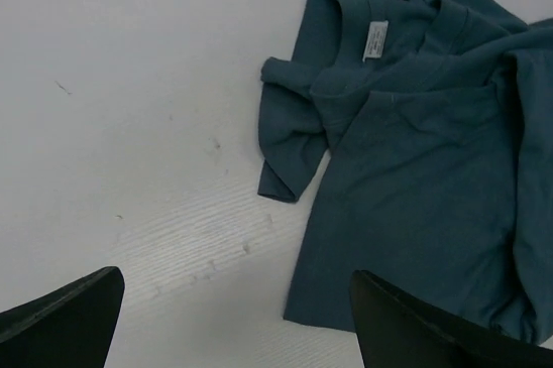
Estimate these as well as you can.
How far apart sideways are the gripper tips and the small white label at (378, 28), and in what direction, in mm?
Roughly 105 mm to the right.
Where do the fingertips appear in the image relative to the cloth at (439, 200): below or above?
In the image, the fingertips are below the cloth at (439, 200).
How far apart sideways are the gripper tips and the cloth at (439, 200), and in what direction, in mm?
Roughly 150 mm to the right.
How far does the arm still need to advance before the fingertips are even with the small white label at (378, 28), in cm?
About 23.5 cm, forward only.
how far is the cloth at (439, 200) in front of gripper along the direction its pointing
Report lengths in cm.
It's 13.0 cm.
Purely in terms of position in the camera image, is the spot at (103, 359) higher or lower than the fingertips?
In the camera image, the spot at (103, 359) appears lower than the fingertips.
